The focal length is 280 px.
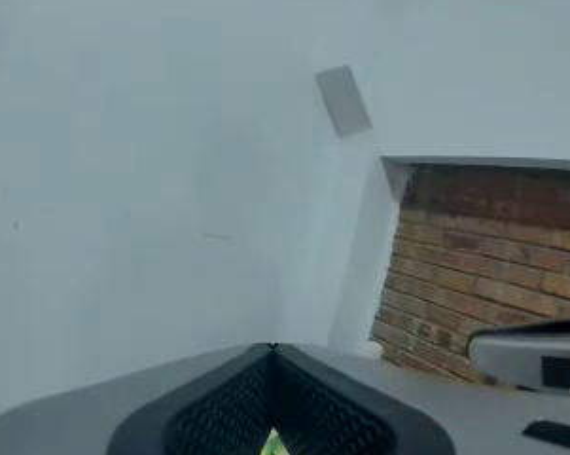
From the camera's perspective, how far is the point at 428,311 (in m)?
0.836

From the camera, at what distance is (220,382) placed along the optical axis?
0.081 meters

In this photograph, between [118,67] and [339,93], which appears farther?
[339,93]

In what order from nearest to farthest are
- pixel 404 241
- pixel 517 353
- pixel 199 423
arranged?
pixel 199 423, pixel 517 353, pixel 404 241

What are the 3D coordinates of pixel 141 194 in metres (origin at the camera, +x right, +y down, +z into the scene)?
(-0.333, -0.073, 0.615)

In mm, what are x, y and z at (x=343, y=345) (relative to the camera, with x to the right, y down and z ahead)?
(197, 401, 928)

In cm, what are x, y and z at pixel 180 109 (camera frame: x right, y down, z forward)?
(-25.3, -28.5, 63.3)

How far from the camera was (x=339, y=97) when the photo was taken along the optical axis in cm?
85.7

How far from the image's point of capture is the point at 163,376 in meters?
0.081

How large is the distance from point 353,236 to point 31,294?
2.800 feet

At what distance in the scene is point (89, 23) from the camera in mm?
461

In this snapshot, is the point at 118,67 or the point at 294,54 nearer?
the point at 118,67

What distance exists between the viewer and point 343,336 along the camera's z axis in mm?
917

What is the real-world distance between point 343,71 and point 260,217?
510mm

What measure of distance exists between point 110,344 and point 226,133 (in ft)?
1.998

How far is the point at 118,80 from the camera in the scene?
53.2 cm

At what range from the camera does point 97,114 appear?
1.715ft

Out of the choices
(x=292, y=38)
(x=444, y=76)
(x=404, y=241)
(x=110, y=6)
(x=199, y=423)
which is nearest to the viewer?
(x=199, y=423)

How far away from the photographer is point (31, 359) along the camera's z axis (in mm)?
502

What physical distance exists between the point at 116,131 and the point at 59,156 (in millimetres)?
134

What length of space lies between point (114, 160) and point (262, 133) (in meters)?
0.401

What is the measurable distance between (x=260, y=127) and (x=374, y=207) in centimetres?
43.9

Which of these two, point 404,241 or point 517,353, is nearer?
point 517,353
